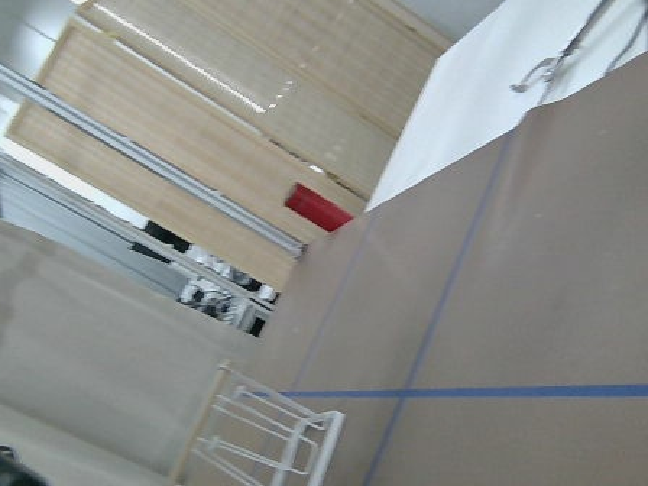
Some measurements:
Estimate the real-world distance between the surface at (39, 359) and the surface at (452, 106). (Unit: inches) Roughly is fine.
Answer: The estimated distance from the surface at (452, 106) to the surface at (39, 359) is 47 inches.
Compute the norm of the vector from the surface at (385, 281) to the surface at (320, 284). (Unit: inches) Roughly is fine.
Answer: The distance separating the surface at (385, 281) and the surface at (320, 284) is roughly 14 inches.
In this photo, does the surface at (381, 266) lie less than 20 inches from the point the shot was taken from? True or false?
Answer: false
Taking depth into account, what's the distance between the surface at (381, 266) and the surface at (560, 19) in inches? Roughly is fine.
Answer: The surface at (381, 266) and the surface at (560, 19) sit about 21 inches from each other.
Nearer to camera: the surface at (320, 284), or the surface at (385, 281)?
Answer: Out of the surface at (320, 284) and the surface at (385, 281), closest to the camera is the surface at (385, 281).
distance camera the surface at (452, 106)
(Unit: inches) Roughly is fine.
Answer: The z-distance from the camera to the surface at (452, 106) is 58 inches.
